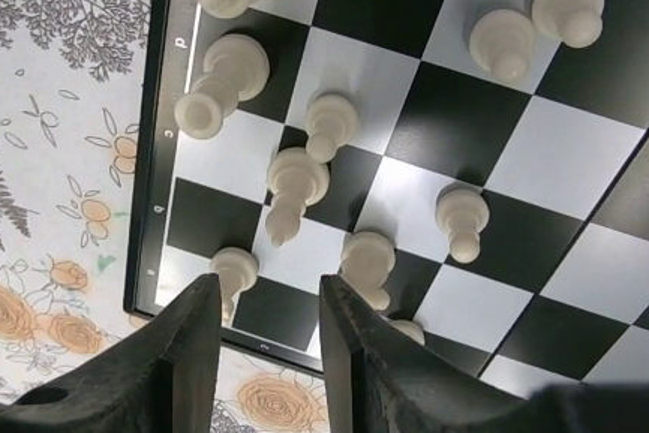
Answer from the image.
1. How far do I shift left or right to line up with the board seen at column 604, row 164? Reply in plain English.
Laterally, the board lies away from the gripper tips by 9.5 centimetres right.
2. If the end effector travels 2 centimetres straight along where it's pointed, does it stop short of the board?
yes
